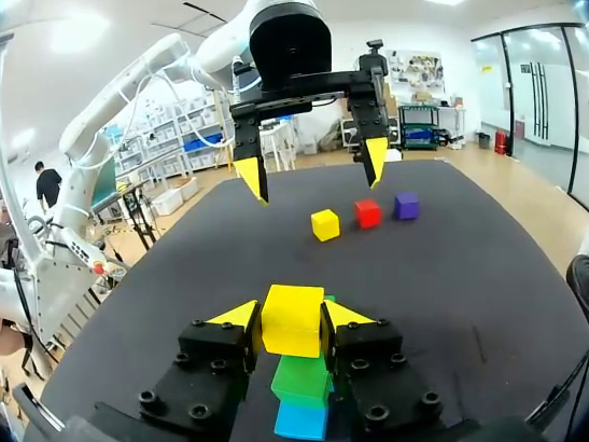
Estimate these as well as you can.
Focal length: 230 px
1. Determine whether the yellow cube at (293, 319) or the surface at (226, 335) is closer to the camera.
The surface at (226, 335).
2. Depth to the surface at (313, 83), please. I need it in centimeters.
Approx. 18.0 cm.
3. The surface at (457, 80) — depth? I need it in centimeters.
Approx. 301.2 cm.
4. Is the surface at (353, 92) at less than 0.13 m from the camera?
No.
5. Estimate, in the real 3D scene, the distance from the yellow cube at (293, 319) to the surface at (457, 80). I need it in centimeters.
Approx. 520.8 cm.
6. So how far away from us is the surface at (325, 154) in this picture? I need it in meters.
Approx. 3.780 m.
